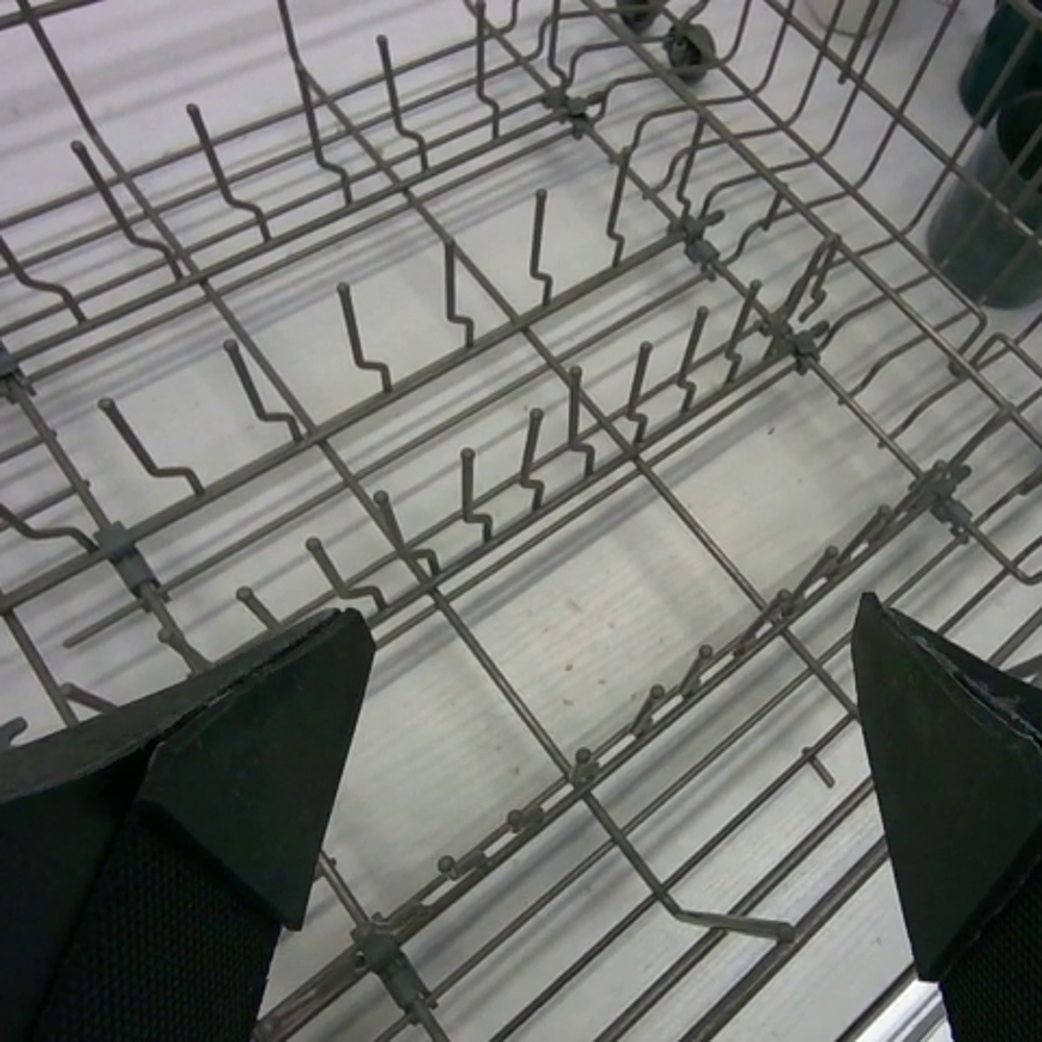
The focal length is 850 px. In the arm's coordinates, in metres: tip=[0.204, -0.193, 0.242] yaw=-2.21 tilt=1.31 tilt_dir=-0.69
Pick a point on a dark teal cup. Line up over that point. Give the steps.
Dark teal cup: pixel (1012, 64)
Going straight down, the gripper lands at: (541, 812)
Error right in the image: about 0.199 m
Error up in the image: about 0.325 m
Image right, in the arm's axes = (cos(yaw), sin(yaw)) = (cos(-2.21), sin(-2.21)) = (-0.597, -0.803)
Image up, in the arm's axes = (-sin(yaw), cos(yaw)) = (0.803, -0.597)
Move = error right * image right + error up * image up = 0.199 * (-0.597, -0.803) + 0.325 * (0.803, -0.597) = (0.142, -0.354) m
Target = tip + move = (0.204, -0.193) + (0.142, -0.354) = (0.346, -0.547) m
Length of the move = sqrt(0.142^2 + (-0.354)^2) = 0.381 m
Already lined up (within 0.02 m)? 0.381 >= 0.02, so no
